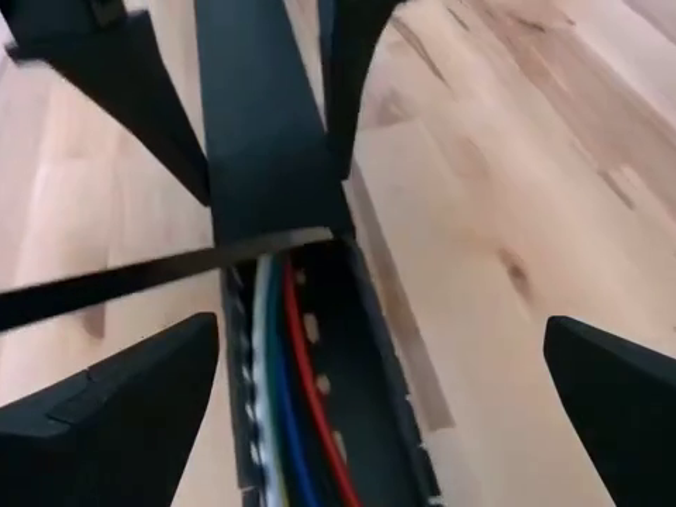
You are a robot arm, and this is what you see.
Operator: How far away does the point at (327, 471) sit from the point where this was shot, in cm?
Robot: 14.8
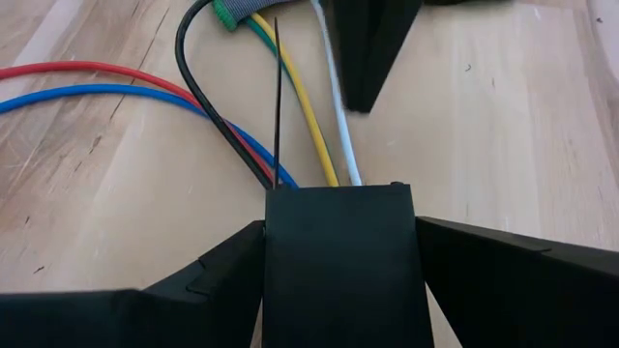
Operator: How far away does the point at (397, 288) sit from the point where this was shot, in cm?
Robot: 9.5
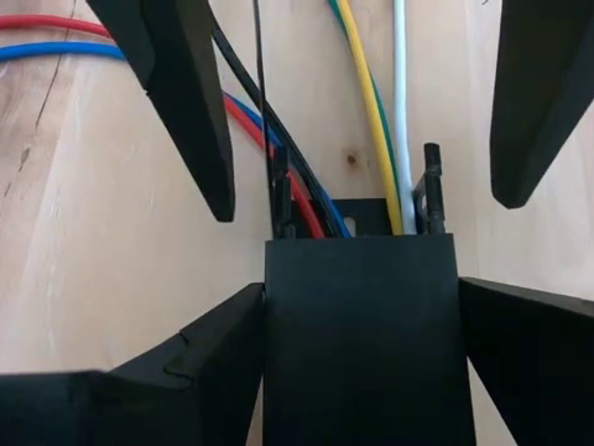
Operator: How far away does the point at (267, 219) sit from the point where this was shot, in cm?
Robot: 16.2
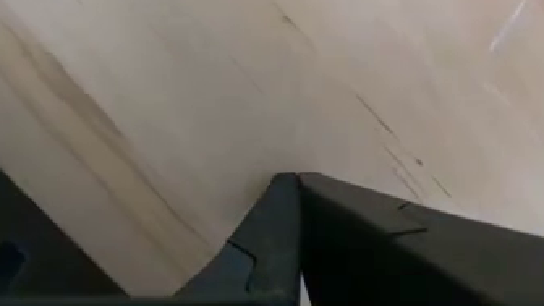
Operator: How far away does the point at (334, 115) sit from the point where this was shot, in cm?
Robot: 10.3
